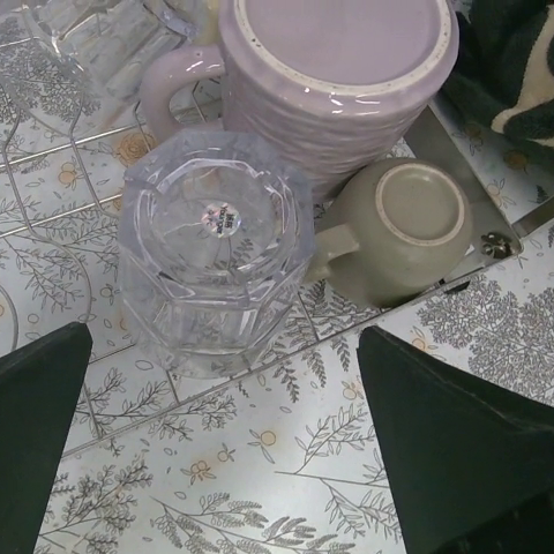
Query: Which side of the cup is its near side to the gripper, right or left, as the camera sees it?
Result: left
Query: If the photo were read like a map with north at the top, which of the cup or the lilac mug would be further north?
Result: the lilac mug
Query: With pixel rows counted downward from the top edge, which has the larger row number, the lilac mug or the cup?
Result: the cup
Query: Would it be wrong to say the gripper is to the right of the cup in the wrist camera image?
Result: yes
